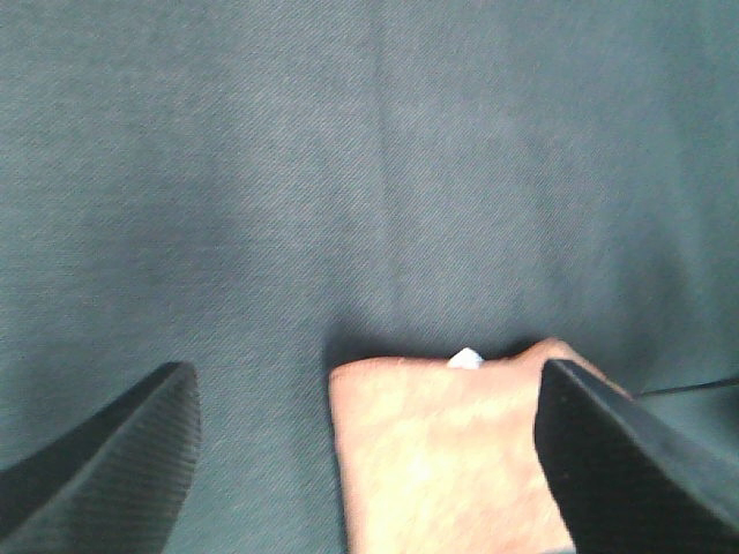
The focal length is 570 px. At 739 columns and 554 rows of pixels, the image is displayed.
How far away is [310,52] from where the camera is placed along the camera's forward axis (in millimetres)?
313

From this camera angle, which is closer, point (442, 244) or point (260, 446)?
point (260, 446)

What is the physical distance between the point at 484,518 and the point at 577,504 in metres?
0.225

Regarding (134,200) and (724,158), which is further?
(724,158)

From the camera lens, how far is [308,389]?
0.941 ft

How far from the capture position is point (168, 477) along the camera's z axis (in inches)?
4.04

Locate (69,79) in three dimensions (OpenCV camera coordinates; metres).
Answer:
(-0.135, -0.078, 0.261)

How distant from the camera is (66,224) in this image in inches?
9.91

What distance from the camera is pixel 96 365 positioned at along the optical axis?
24.9 centimetres

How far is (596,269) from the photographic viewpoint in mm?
381

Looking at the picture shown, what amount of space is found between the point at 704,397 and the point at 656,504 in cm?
39.0

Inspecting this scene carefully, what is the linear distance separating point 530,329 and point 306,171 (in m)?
0.167

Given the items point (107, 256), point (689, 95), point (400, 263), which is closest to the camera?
point (107, 256)

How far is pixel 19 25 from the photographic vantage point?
255 mm

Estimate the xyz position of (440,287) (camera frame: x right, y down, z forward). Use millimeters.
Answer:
(42, 21, 328)

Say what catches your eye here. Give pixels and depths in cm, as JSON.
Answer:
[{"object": "towel", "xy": [462, 450], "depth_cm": 30.7}]

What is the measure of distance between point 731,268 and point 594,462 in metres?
0.419

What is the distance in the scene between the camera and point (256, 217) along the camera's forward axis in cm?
28.8
